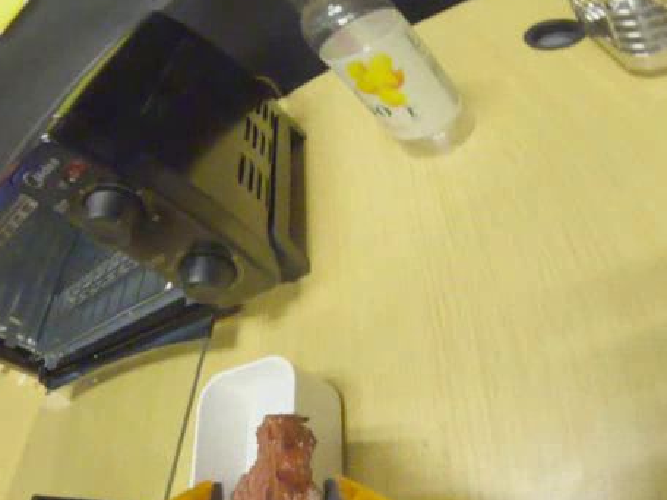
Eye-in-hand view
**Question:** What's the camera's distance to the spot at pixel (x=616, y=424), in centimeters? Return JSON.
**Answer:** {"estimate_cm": 16.0}

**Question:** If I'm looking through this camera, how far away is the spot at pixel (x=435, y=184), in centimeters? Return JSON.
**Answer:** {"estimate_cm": 31.0}

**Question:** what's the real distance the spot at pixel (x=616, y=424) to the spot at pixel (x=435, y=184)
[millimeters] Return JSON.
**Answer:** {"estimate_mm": 205}

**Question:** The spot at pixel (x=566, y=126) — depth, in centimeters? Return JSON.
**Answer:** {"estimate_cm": 27.1}

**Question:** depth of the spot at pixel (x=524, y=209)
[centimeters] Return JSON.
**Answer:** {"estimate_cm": 25.7}

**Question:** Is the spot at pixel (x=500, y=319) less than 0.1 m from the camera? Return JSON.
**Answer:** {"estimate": false}

